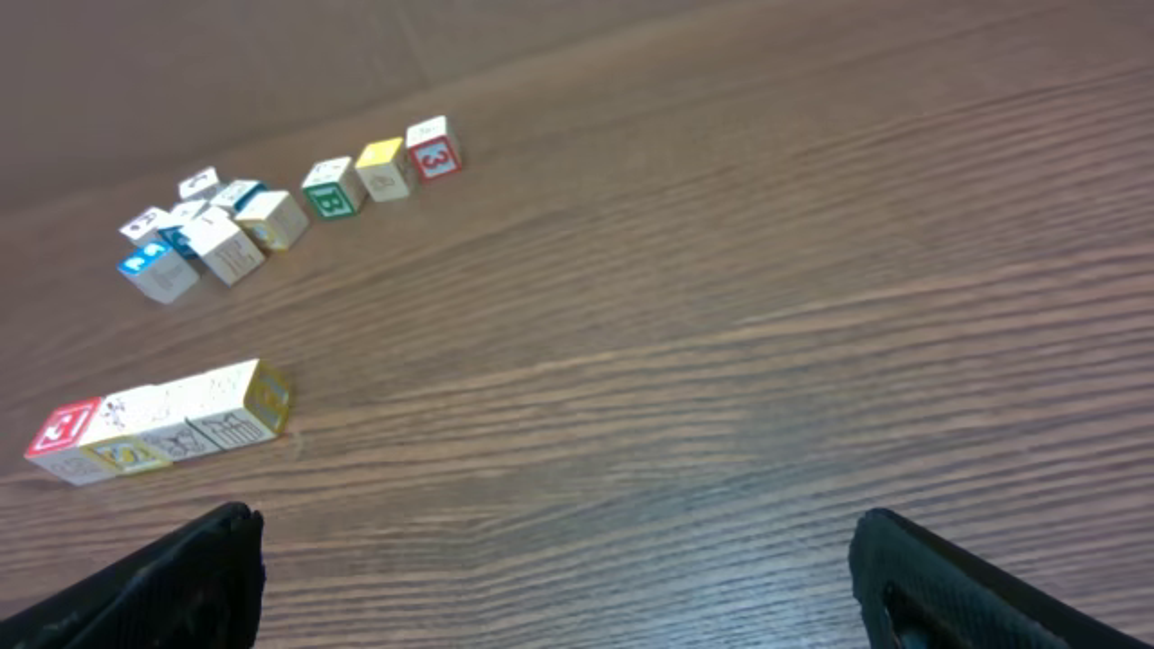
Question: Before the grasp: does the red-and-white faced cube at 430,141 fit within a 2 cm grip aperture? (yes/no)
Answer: No

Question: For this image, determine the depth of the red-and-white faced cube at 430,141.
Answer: 40.3 cm

